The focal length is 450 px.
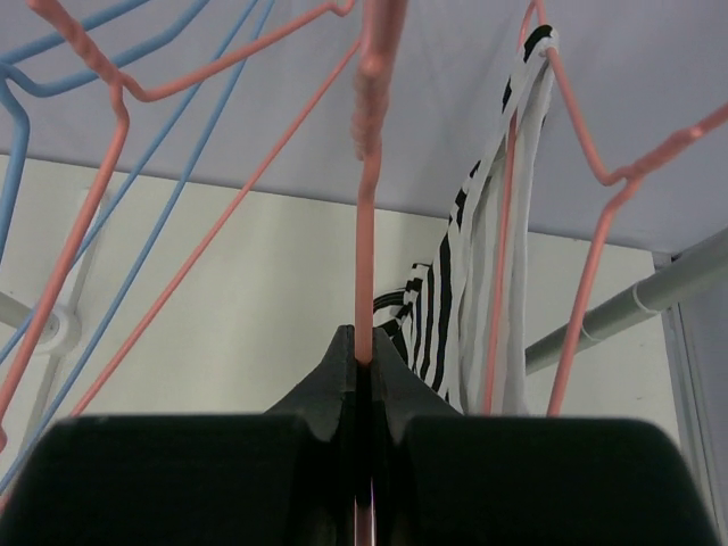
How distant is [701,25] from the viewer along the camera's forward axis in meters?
0.337

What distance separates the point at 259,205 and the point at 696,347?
2.140 feet

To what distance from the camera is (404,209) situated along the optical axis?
62.5 centimetres

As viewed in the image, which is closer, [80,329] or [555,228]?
[80,329]

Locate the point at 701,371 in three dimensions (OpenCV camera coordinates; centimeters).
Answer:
(46.6, 13.1, 61.7)

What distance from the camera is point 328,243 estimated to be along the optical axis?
23.50 inches

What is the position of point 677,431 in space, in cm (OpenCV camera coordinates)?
(39.0, 19.4, 55.6)

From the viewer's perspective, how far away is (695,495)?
0.100 ft

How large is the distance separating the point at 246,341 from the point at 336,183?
0.759 feet

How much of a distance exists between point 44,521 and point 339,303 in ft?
1.771

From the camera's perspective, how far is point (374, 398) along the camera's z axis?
8.7 centimetres

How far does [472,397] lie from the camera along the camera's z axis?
273 mm

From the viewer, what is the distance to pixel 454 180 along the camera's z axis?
551 millimetres

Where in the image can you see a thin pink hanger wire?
(365, 228)

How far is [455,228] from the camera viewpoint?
352 mm

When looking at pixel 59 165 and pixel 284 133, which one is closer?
pixel 284 133

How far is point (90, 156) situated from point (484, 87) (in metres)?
0.501

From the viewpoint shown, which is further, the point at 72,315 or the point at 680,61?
the point at 72,315
